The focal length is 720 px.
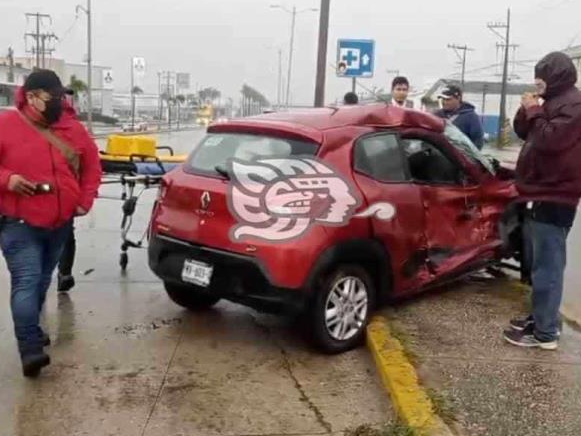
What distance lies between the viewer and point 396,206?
511 cm

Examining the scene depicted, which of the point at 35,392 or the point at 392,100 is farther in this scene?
the point at 392,100

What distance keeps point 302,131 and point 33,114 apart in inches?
68.4

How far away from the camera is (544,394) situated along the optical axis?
4042mm

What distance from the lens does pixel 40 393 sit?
4167mm

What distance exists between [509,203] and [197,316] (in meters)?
2.90

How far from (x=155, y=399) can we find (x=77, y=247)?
14.9 ft

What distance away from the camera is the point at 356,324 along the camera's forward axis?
4.95 metres

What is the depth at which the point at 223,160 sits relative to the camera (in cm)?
512

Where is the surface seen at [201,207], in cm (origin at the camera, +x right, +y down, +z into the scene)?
(-60, -7, 487)

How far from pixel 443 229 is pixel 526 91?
4.25 ft

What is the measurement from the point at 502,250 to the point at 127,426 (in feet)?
12.5

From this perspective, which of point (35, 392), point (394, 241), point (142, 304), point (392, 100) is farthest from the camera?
point (392, 100)

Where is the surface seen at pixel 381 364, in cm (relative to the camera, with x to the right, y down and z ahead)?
(56, 90, 443)

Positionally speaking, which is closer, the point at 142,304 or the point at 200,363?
the point at 200,363

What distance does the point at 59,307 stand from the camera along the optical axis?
19.3 feet

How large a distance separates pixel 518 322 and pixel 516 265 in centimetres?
229

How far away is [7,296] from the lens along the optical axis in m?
6.16

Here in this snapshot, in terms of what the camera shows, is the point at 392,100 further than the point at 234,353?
Yes

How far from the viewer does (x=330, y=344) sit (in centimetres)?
479

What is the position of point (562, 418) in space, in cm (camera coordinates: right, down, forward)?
(142, 104, 374)

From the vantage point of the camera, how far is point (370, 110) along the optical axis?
538 centimetres

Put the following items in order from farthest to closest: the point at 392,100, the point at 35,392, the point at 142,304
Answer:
1. the point at 392,100
2. the point at 142,304
3. the point at 35,392
